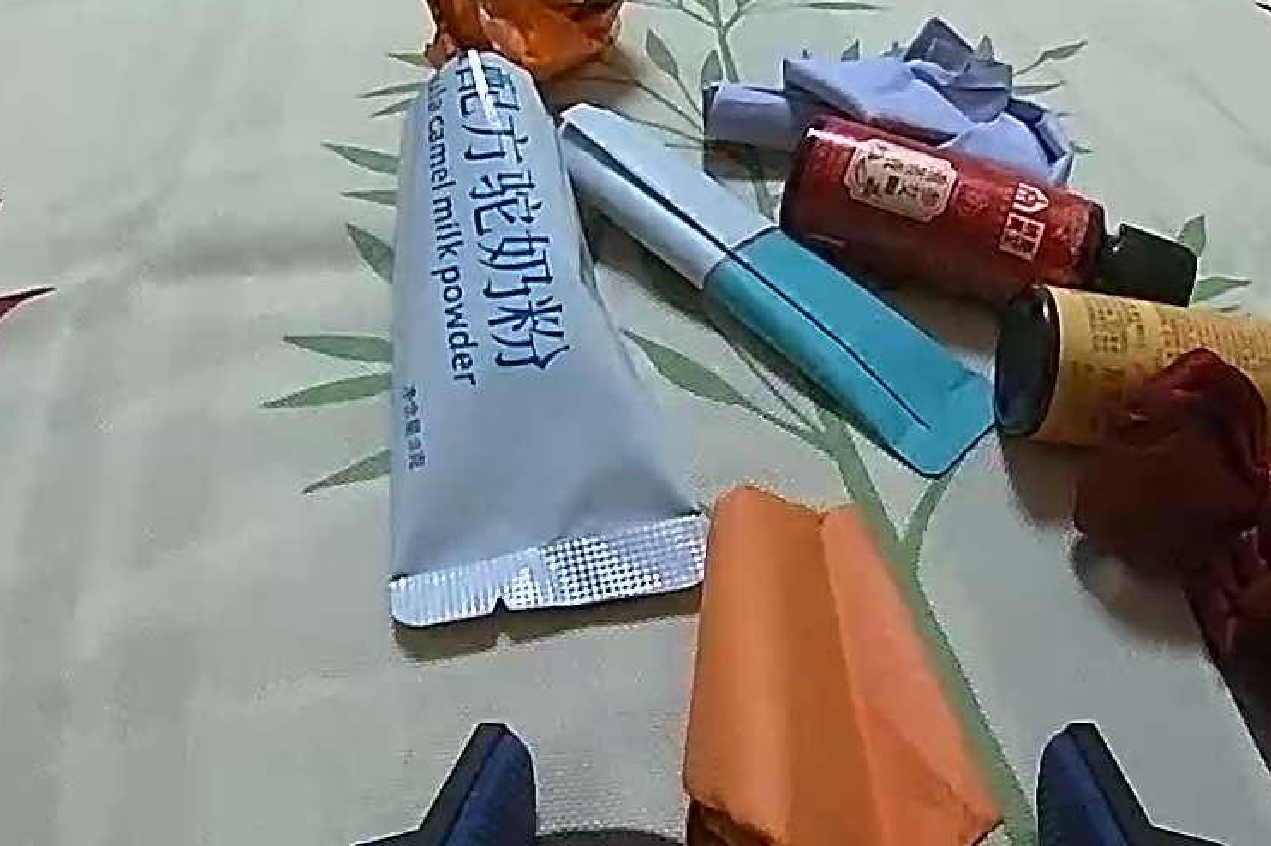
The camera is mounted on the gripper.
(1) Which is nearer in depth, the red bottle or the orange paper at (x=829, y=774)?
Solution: orange paper
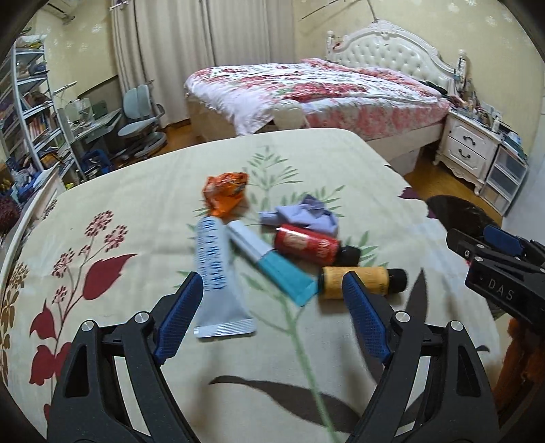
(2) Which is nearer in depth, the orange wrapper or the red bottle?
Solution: red bottle
